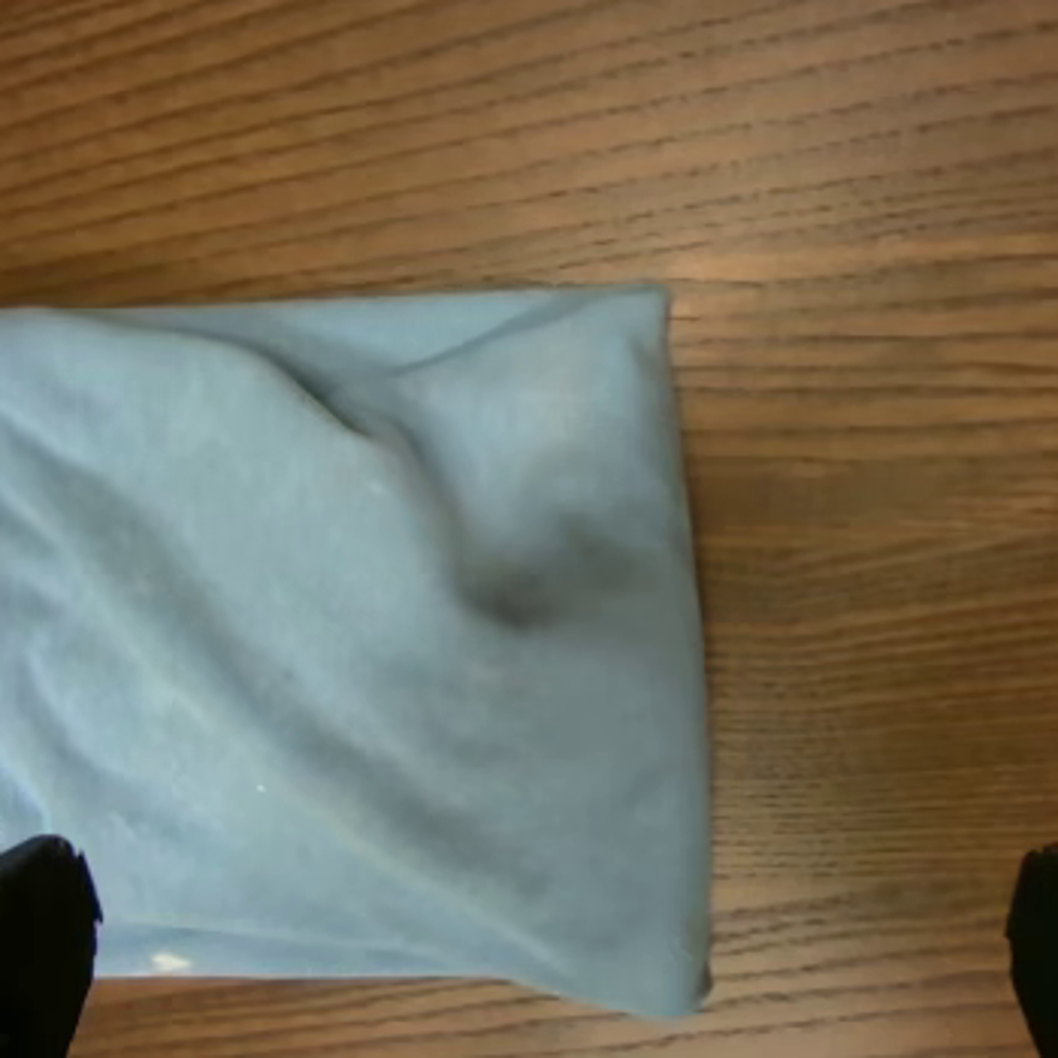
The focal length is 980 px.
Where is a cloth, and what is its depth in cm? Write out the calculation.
Position in the image: (252, 597)
Edges: (228, 309), (228, 971)
Size in the image = 971 − 309 = 662 px
Real size ≈ 18.6 cm
Depth = focal length × real size ÷ size in the image = 980 × 18.6 ÷ 662 = 27.5 cm
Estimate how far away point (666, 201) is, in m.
0.24
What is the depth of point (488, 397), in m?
0.25
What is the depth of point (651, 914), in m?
0.26
